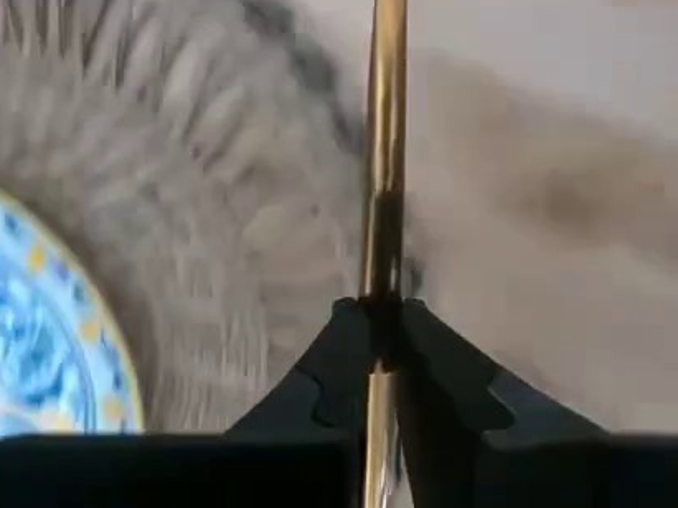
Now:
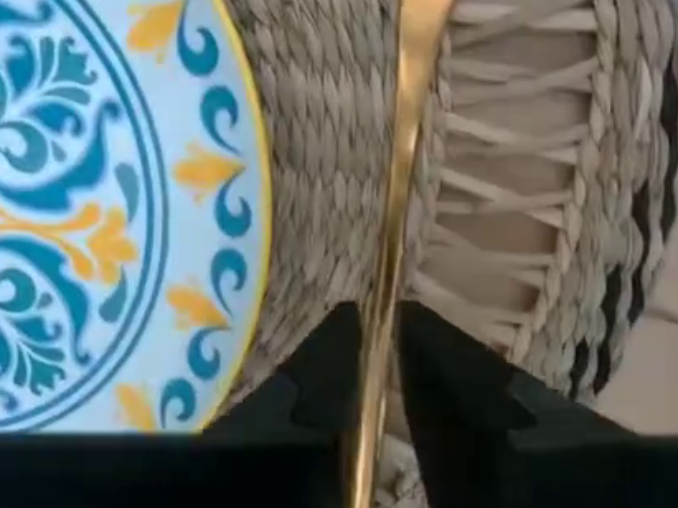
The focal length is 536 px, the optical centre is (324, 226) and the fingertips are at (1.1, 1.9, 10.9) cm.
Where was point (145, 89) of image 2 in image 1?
[86, 360]
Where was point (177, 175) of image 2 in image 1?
[101, 406]
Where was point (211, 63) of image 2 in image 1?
[118, 361]
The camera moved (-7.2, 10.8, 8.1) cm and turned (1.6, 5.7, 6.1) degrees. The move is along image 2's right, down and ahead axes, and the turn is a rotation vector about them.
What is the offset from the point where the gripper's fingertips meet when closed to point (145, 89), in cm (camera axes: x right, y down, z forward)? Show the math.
Match in image 1: (86, 360)
Lens distortion: small
With the camera's turn undone = (86, 360) rotated by (-1.6, -5.7, -6.1) degrees = (34, 412)
Parallax in y = 412 - 89 = 323 px
Pixels from centre = 412 - 226 = 186 px
Depth = (focal length * move down - pixels from centre * move ahead) / parallax = (536 * 10.8 - 186 * 8.1) / 323 = (5788.8 - 1506.6) / 323 = 4282.2 / 323 = 13.3 cm
Right of the camera = (x - centre x) * depth / focal length = (145 - 324) * 13.3 / 536 = -4.4 cm
Down from the camera = (y - centre y) * depth / focal length = (89 - 226) * 13.3 / 536 = -3.4 cm
Offset = (right, down, depth) - fingertips = (-4.4, -3.4, 13.3) - (1.1, 1.9, 10.9) = (-5.5, -5.3, 2.4) cm
If I closed now, would that point be between the fingertips? no
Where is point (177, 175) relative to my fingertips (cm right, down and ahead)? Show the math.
Match in image 1: (101, 406)
Lens distortion: small
With the camera's turn undone = (101, 406) rotated by (-1.6, -5.7, -6.1) degrees = (56, 459)
Parallax in y = 459 - 175 = 284 px
Pixels from centre = 459 - 226 = 233 px
Depth = (focal length * move down - pixels from centre * move ahead) / parallax = (536 * 10.8 - 233 * 8.1) / 284 = (5788.8 - 1887.3) / 284 = 3901.5 / 284 = 13.7 cm
Right of the camera = (x - centre x) * depth / focal length = (177 - 324) * 13.7 / 536 = -3.8 cm
Down from the camera = (y - centre y) * depth / focal length = (175 - 226) * 13.7 / 536 = -1.3 cm
Offset = (right, down, depth) - fingertips = (-3.8, -1.3, 13.7) - (1.1, 1.9, 10.9) = (-4.9, -3.2, 2.8) cm
If I closed now, would that point be between the fingertips? no
